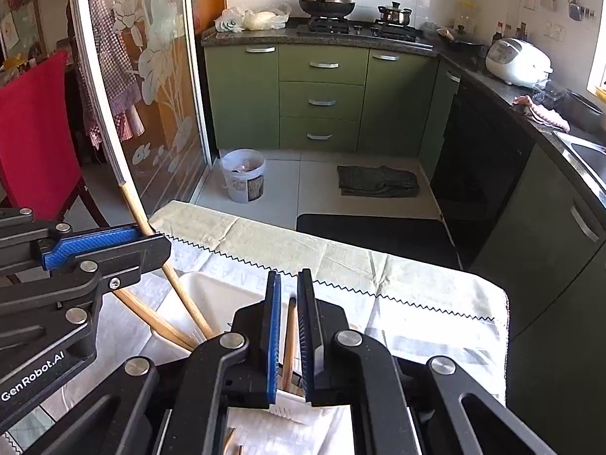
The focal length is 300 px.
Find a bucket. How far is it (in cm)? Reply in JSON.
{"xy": [244, 175], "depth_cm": 148.4}
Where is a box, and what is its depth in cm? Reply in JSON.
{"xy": [209, 293], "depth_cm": 22.8}
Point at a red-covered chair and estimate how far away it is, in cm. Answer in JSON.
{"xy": [32, 140], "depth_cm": 73.2}
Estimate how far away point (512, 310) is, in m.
0.751
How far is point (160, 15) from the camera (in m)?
0.966
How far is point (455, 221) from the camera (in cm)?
126.9
